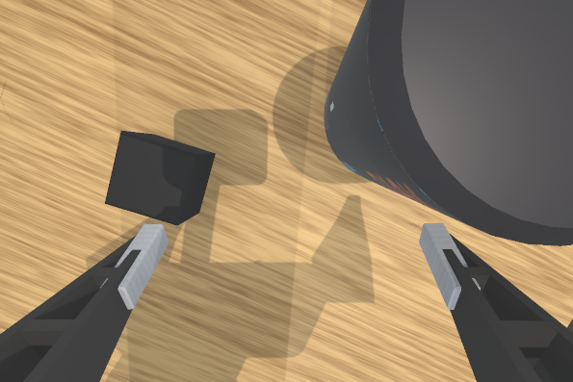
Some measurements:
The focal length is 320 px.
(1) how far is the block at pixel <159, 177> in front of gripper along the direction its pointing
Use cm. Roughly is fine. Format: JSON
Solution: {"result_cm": 4}
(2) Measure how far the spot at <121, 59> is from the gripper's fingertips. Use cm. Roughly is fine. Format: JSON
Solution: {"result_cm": 13}
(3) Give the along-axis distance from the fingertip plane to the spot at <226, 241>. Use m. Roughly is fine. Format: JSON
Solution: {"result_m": 0.05}
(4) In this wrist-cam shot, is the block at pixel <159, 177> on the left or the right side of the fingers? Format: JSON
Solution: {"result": "left"}
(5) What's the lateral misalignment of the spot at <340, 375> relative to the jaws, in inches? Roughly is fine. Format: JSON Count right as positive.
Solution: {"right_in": 1}
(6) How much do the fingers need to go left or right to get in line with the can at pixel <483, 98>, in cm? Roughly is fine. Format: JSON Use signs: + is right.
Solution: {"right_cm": 3}
